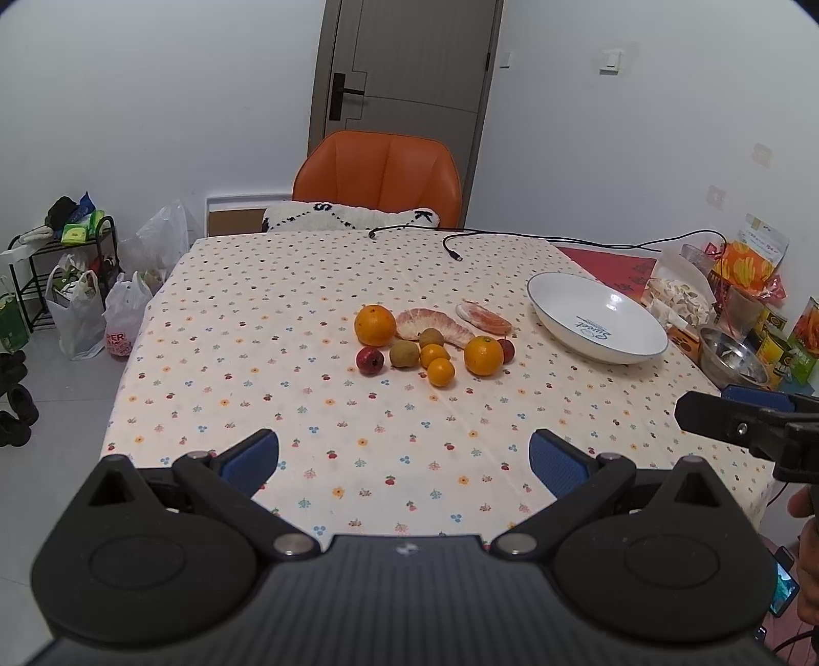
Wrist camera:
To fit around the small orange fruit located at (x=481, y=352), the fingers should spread 3.8cm.
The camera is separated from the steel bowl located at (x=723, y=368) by 37.6cm.
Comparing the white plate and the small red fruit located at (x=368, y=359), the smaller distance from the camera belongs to the small red fruit.
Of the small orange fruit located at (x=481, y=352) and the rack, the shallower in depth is the small orange fruit.
